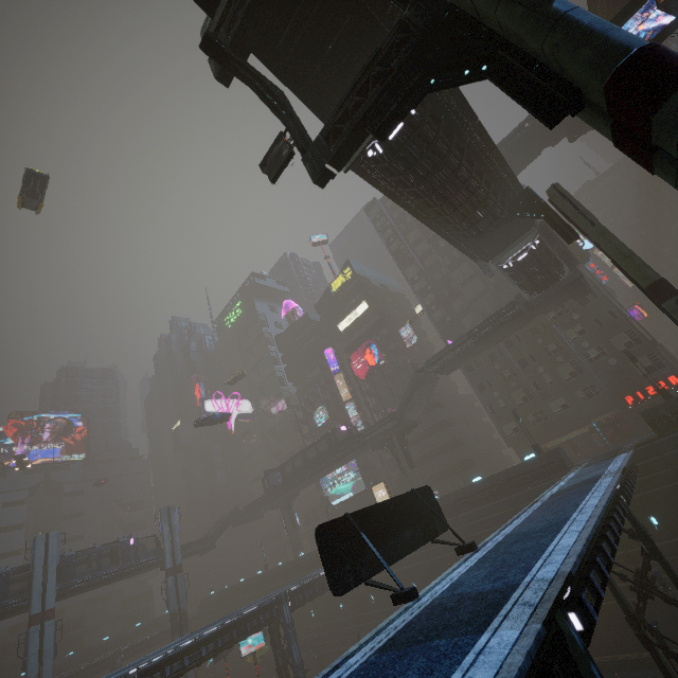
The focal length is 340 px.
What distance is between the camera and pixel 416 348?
63.1m

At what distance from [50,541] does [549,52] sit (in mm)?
60145

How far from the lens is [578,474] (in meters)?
24.0

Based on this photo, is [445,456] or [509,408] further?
[445,456]

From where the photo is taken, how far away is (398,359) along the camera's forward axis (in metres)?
56.0

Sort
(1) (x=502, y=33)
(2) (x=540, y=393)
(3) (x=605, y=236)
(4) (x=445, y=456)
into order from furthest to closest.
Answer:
(4) (x=445, y=456)
(2) (x=540, y=393)
(3) (x=605, y=236)
(1) (x=502, y=33)

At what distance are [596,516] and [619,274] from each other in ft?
285

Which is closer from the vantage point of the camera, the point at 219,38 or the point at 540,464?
the point at 219,38

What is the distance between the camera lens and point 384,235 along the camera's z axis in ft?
193

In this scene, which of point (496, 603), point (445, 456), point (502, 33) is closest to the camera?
point (496, 603)

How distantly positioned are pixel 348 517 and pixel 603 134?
513 inches

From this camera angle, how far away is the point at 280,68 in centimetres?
1468

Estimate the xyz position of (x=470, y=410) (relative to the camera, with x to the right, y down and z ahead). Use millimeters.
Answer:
(22286, 12083, 57281)

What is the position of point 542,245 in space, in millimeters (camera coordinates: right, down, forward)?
(16787, -7718, 27906)

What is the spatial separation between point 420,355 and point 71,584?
5720 cm

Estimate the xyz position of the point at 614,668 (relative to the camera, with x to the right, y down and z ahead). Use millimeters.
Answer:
(19627, 23469, 24109)

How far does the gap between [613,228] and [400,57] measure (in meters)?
90.6

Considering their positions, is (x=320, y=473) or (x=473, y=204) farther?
(x=320, y=473)

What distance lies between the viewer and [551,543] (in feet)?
32.2

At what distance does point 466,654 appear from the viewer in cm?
560

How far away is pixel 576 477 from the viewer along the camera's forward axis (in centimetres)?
2275

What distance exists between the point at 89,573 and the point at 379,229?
210 feet

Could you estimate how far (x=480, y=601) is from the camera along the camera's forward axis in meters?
7.71
